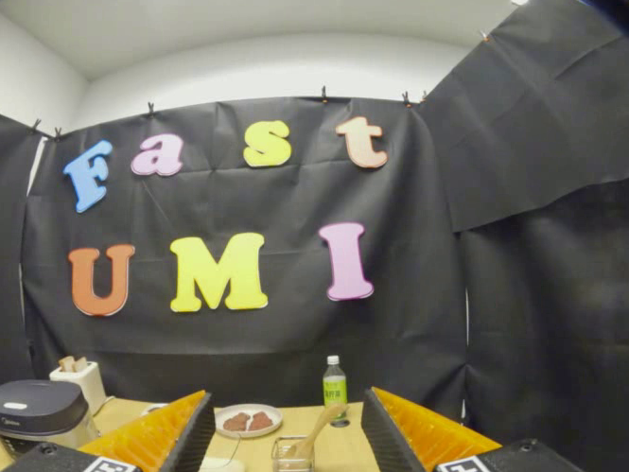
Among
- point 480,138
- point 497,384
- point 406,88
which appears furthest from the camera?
point 406,88

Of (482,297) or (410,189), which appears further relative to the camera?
(410,189)

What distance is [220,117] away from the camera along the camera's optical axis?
3.794 ft

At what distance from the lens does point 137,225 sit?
3.323ft

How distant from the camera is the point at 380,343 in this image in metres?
0.98

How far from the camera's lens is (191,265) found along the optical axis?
1.00m

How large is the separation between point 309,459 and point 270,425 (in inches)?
12.21

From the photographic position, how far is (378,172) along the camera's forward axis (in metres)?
1.14

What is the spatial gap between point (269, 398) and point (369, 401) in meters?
0.95

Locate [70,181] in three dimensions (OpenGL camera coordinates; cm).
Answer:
(-104.3, 32.4, -100.6)

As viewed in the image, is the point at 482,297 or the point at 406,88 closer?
the point at 482,297

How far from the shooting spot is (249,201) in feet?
3.55

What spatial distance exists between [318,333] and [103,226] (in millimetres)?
938

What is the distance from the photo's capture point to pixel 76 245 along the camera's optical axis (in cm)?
94.8

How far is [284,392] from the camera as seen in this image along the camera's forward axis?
2.986 feet

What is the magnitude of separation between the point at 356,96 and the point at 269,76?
0.70 m

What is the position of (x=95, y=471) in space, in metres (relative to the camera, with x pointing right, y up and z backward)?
(-0.060, -0.072, -0.042)
